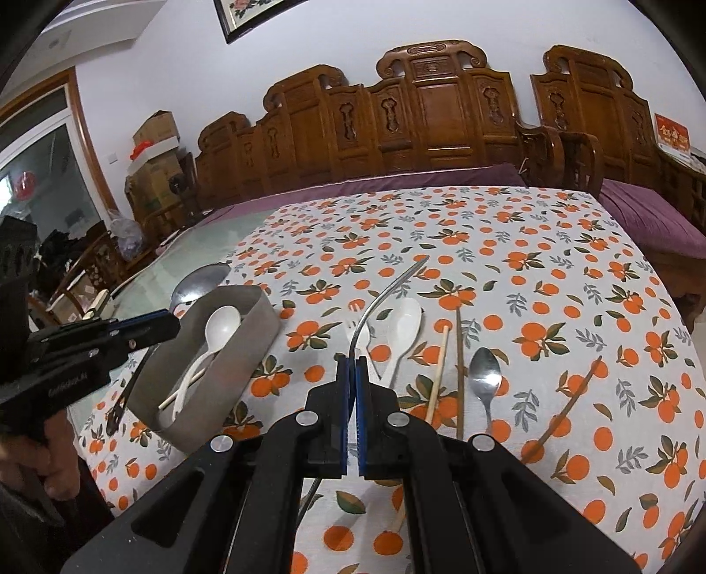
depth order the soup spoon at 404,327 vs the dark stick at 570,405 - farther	the soup spoon
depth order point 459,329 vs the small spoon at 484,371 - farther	point 459,329
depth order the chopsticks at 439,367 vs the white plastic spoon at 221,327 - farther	the white plastic spoon
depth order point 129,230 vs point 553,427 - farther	point 129,230
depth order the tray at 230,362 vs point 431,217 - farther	point 431,217
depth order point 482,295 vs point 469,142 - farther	point 469,142
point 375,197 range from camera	0.619m
